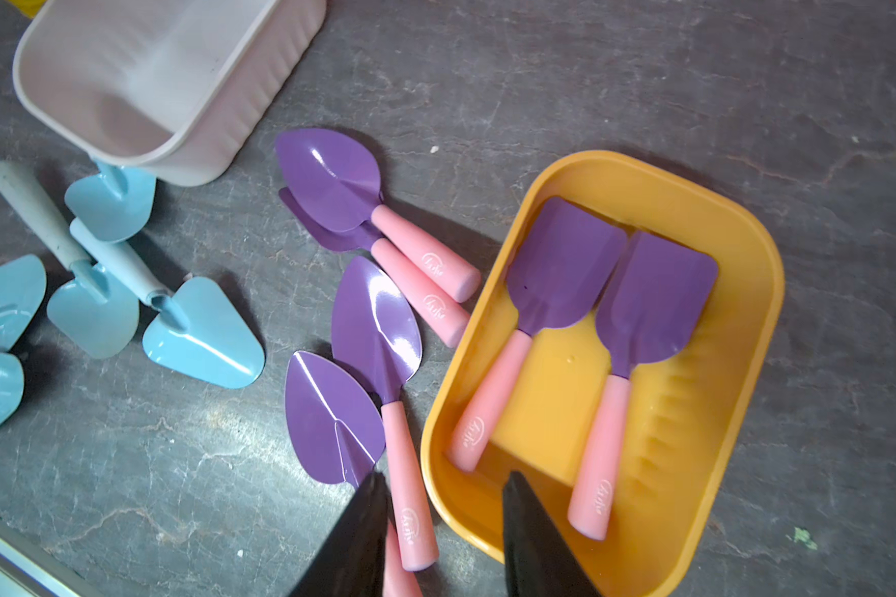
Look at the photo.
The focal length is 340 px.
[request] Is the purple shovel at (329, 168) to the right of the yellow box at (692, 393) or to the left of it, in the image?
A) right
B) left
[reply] B
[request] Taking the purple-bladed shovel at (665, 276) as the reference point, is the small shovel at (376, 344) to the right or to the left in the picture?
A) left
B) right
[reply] A
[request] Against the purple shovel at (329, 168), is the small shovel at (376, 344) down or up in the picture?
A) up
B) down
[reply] B
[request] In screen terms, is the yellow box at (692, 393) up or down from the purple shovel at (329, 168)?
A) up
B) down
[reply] B
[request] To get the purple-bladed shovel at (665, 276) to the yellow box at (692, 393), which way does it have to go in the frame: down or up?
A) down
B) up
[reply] A
